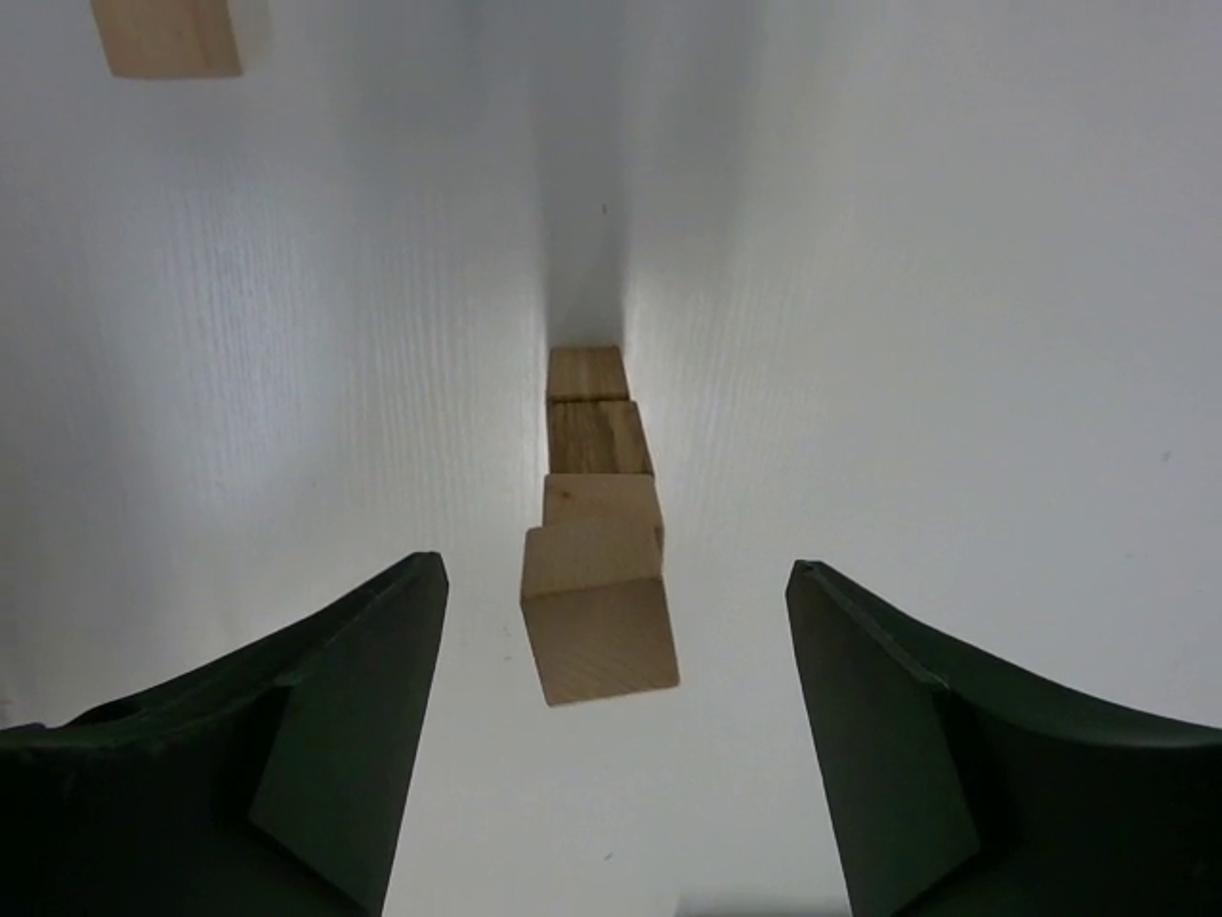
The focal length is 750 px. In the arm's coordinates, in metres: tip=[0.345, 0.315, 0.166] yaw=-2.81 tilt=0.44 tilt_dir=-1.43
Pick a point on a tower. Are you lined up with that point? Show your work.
Tower: pixel (596, 449)
Going straight down, the gripper lands at: (607, 550)
Gap right in the image: about 0.002 m
Gap up in the image: about -0.006 m (measured parallel to the ground, though from here the point appears above the landing spot)
Image right, in the arm's axes = (cos(yaw), sin(yaw)) = (cos(-2.81), sin(-2.81)) = (-0.946, -0.326)
Image up, in the arm's axes = (-sin(yaw), cos(yaw)) = (0.326, -0.946)
Move = gap right * image right + gap up * image up = 0.002 * (-0.946, -0.326) + (-0.006) * (0.326, -0.946) = (-0.004, 0.005) m
New position = tip + move = (0.345, 0.315) + (-0.004, 0.005) = (0.341, 0.320) m
Length of the move = sqrt((-0.004)^2 + 0.005^2) = 0.006 m
Lined up (within 0.02 m)? 0.006 < 0.02, so yes
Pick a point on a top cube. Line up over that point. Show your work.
Top cube: pixel (600, 642)
Going straight down, the gripper lands at: (607, 550)
Gap right in the image: about -0.002 m
Gap up in the image: about -0.018 m
Image right, in the arm's axes = (cos(yaw), sin(yaw)) = (cos(-2.81), sin(-2.81)) = (-0.946, -0.326)
Image up, in the arm's axes = (-sin(yaw), cos(yaw)) = (0.326, -0.946)
Move = gap right * image right + gap up * image up = -0.002 * (-0.946, -0.326) + (-0.018) * (0.326, -0.946) = (-0.004, 0.018) m
New position = tip + move = (0.345, 0.315) + (-0.004, 0.018) = (0.341, 0.333) m
Length of the move = sqrt((-0.004)^2 + 0.018^2) = 0.018 m
Already lined up (within 0.02 m)? 0.018 < 0.02, so yes
